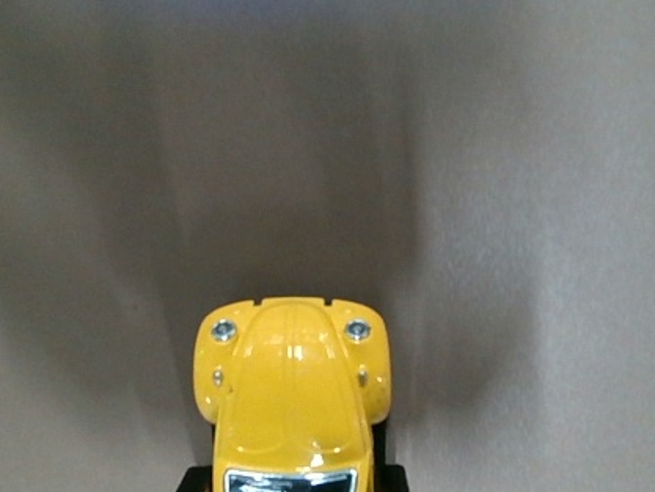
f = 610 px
> What's the distance to the car at pixel (292, 428) from the camera position?
5.1 in
> how far away is pixel (506, 153) from the camera in this shot
5.6 in
> Does pixel (80, 387) or pixel (580, 178) sit farther from the camera?
Pixel (80, 387)
> Pixel (266, 18) is how far from the camera?
5.5 in
